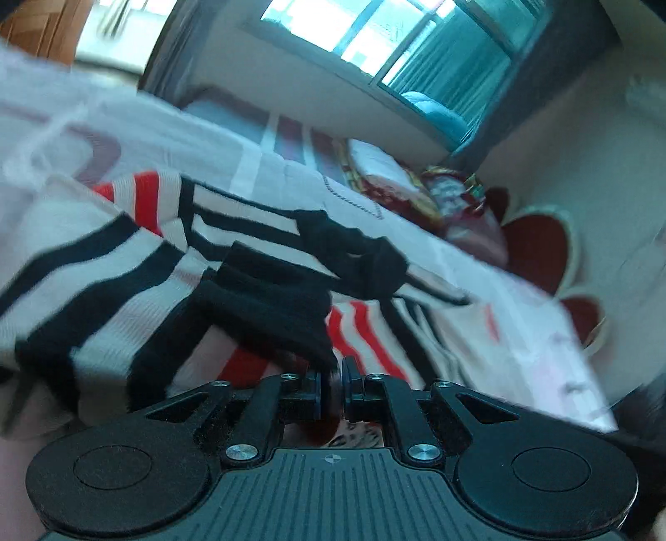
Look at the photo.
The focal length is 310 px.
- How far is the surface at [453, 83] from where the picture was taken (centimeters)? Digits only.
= 258.3
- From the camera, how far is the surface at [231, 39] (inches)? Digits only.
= 47.0
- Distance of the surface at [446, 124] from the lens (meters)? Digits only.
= 2.063
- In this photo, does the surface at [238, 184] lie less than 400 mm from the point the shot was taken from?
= yes
